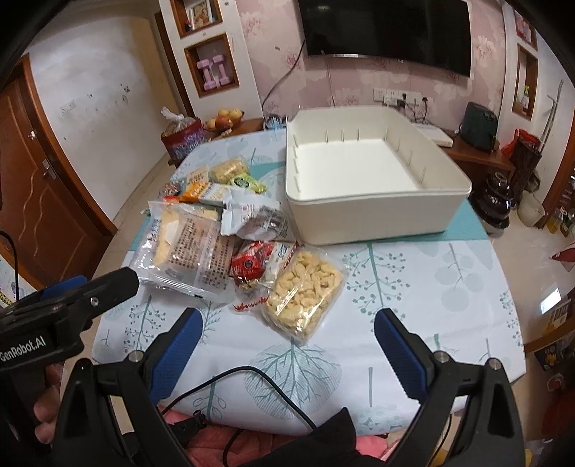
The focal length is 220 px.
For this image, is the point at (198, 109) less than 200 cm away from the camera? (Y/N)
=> Y
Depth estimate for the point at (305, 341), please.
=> 22.1 cm
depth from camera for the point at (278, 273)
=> 27.3 cm
